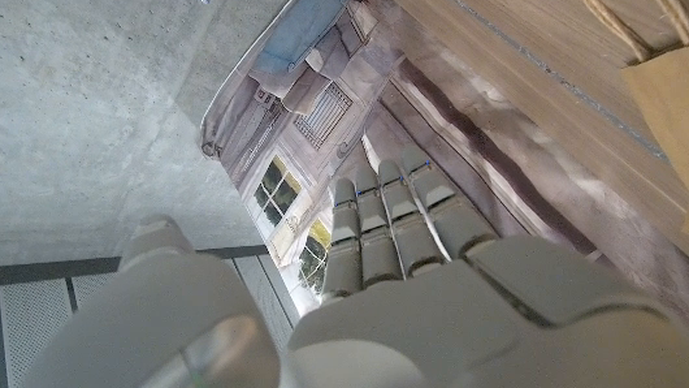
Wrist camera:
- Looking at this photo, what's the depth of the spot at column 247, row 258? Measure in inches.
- 77.3 inches.
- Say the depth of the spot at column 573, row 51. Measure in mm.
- 300 millimeters.
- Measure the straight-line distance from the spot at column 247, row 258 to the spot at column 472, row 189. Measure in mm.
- 1673 millimeters.
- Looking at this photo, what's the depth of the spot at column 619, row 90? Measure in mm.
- 283 millimeters.
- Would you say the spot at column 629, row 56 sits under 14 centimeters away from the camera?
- No.
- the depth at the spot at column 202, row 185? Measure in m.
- 1.442 meters.
